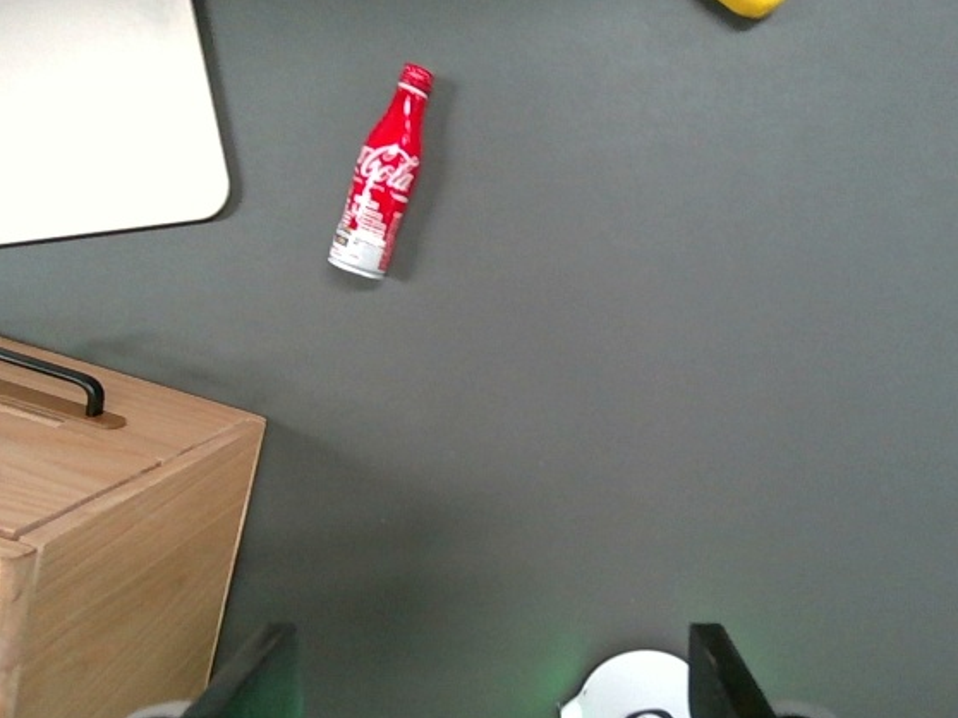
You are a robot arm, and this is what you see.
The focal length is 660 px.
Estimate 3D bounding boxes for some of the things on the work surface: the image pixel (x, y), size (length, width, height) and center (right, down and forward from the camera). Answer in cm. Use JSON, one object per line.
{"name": "red coca-cola bottle", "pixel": [388, 162], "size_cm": [18.4, 5.1, 5.2], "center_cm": [-7.8, -16.7, 62.1]}

